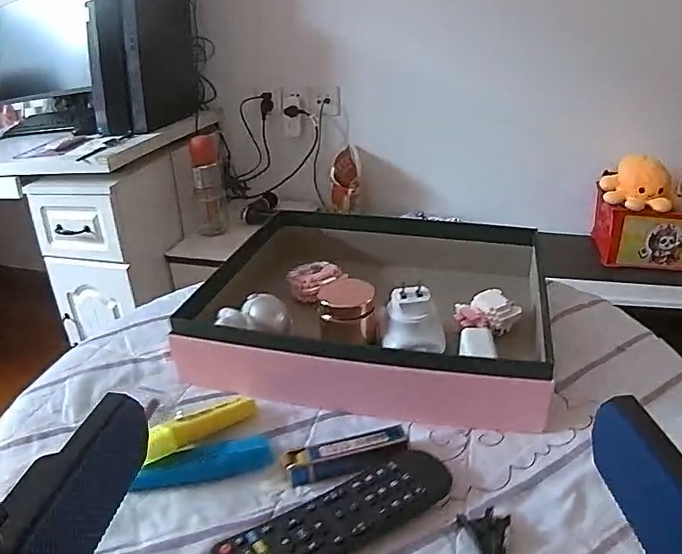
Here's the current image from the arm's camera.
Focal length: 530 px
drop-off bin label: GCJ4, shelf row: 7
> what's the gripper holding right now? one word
Nothing
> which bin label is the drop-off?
Bin GCJ4
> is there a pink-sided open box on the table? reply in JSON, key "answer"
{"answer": "yes"}
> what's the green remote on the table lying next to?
The remote is black, not green, and it's next to a small blue box with gold ends.
> camera to the monitor at pixel [43, 49] distance pls
I need it in cm. Reply in plain English.
138.8 cm.
> Straight-line distance, the yellow plush octopus at pixel [640, 179] to the monitor at pixel [43, 49]? I need it in cm. Reply in plain English.
Best guess: 174.7 cm.
> depth from camera for the point at [149, 254]
I need it in cm. Reply in plain English.
124.4 cm, roughly.
